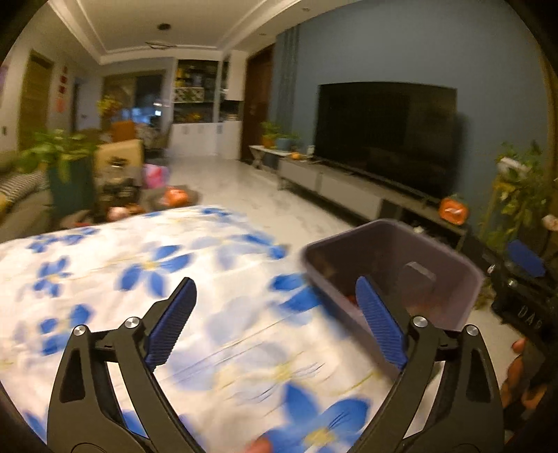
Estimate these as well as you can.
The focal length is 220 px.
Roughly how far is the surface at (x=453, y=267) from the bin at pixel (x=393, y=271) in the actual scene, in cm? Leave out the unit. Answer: 12.8
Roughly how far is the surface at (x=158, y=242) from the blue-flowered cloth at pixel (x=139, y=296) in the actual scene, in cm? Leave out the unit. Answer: 10.1
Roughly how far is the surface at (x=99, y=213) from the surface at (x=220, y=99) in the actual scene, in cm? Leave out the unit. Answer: 444.8
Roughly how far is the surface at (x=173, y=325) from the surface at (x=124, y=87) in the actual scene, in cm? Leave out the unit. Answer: 526.8
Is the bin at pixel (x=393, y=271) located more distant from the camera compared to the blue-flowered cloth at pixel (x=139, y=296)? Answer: Yes.
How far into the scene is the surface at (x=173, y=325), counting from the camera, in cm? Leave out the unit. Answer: 7.7
